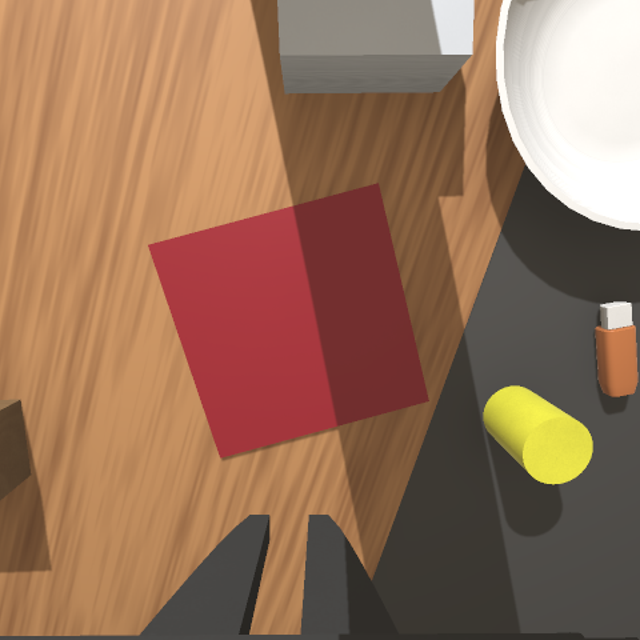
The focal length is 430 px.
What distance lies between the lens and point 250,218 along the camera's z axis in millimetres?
198

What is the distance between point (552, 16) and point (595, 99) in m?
0.040

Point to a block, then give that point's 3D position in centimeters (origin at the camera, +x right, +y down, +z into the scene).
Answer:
(374, 20), at (1.9, -10.5, 15.3)

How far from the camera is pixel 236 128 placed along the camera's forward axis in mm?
194

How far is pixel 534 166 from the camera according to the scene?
0.568ft

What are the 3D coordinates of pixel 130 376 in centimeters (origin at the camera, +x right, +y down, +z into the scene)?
(-9.2, 2.7, 21.1)

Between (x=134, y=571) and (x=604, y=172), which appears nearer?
(x=604, y=172)

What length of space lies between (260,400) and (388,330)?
0.235ft

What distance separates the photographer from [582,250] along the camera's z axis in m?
0.209

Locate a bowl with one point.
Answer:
(608,82)

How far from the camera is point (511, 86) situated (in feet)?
0.581

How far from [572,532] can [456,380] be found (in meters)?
0.113

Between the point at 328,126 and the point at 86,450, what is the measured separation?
0.194 metres

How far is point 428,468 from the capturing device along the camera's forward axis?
22.5cm

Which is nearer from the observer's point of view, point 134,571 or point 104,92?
point 104,92

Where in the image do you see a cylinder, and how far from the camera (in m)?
[538, 435], 0.179 m

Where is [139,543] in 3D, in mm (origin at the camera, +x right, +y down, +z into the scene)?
(-94, 116, 226)

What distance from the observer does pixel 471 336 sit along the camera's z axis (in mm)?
214

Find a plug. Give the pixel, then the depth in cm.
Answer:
[616, 350], 20.5 cm

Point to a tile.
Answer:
(294, 320)

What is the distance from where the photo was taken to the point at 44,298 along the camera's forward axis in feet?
0.666
